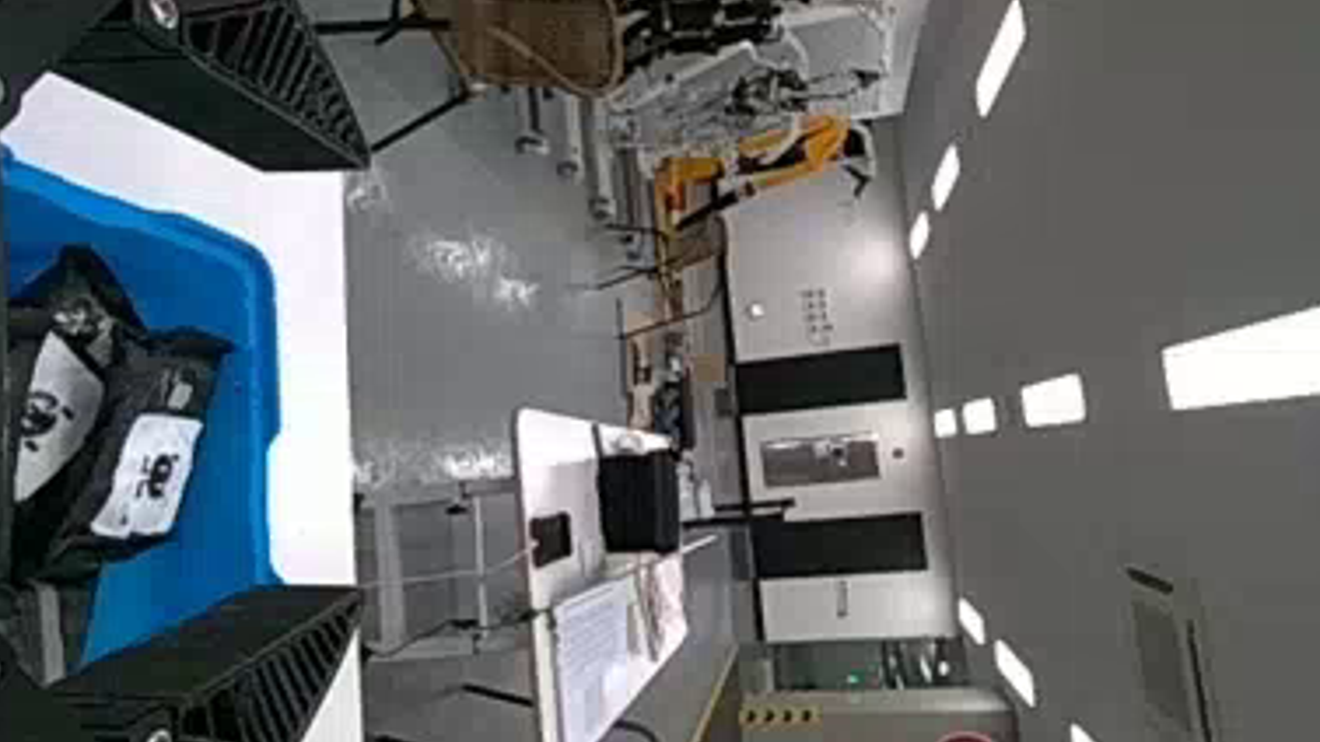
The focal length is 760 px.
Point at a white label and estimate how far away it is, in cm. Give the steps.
Location: (152, 467)
Endpoints: (128, 537), (168, 417)
Size in pixels = sqrt((168 - 128)^2 + (537 - 417)^2) = 126 px
Physical size: about 6.7 cm
Distance from the camera = focal length * physical size / size in pixels = 760 * 6.7 / 126 = 40.4 cm
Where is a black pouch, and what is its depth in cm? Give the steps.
Location: (106, 512)
Endpoints: (62, 580), (206, 336)
Size in pixels = sqrt((206 - 62)^2 + (580 - 336)^2) = 283 px
Physical size: about 14.3 cm
Distance from the camera = focal length * physical size / size in pixels = 760 * 14.3 / 283 = 38.4 cm
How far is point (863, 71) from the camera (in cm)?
389.4
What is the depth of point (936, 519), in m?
8.817
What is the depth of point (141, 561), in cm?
43.7
